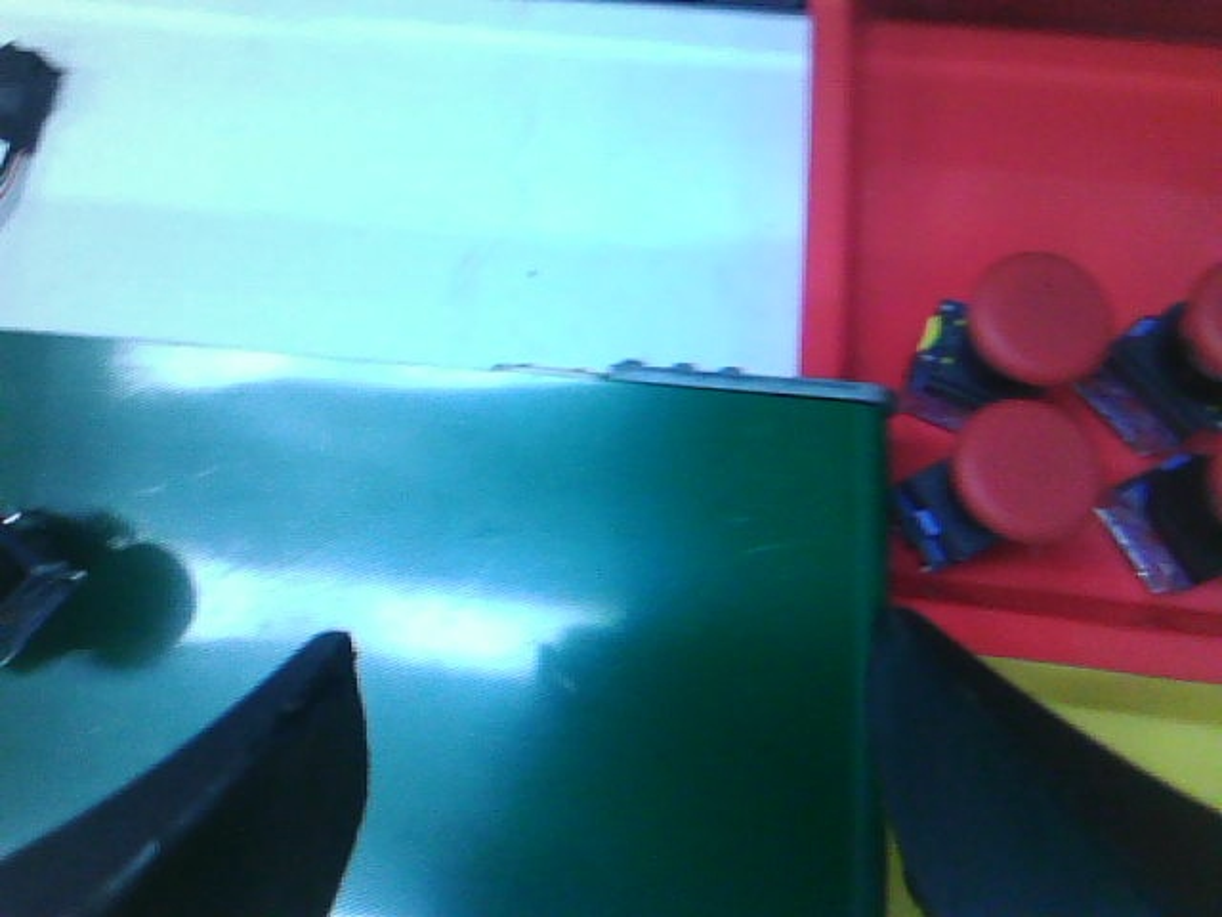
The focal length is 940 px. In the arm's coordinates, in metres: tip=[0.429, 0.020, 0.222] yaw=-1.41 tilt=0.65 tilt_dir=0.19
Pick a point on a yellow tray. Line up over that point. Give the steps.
Yellow tray: at (1127, 698)
Spot straight below the gripper: (637, 707)
Offset right in the picture ~ 0.150 m
Offset up in the picture ~ 0.001 m
Picture right, in the arm's axes = (cos(yaw), sin(yaw)) = (cos(-1.41), sin(-1.41)) = (0.160, -0.987)
Picture up, in the arm's axes = (-sin(yaw), cos(yaw)) = (0.987, 0.160)
Move = offset right * picture right + offset up * picture up = 0.150 * (0.160, -0.987) + 0.001 * (0.987, 0.160) = (0.025, -0.148) m
Target = tip + move = (0.429, 0.020) + (0.025, -0.148) = (0.454, -0.128) m
Length of the move = sqrt(0.025**2 + (-0.148)**2) = 0.150 m
Lined up before moving (within 0.02 m)? 0.150 >= 0.02, so no
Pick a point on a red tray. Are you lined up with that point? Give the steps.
Red tray: at (860, 191)
Spot straight below the gripper: (637, 707)
Offset right in the picture ~ 0.086 m
Offset up in the picture ~ 0.181 m
Picture right, in the arm's axes = (cos(yaw), sin(yaw)) = (cos(-1.41), sin(-1.41)) = (0.160, -0.987)
Picture up, in the arm's axes = (-sin(yaw), cos(yaw)) = (0.987, 0.160)
Move = offset right * picture right + offset up * picture up = 0.086 * (0.160, -0.987) + 0.181 * (0.987, 0.160) = (0.192, -0.056) m
Target = tip + move = (0.429, 0.020) + (0.192, -0.056) = (0.621, -0.036) m
Length of the move = sqrt(0.192**2 + (-0.056)**2) = 0.200 m
Lined up (within 0.02 m)? 0.200 >= 0.02, so no
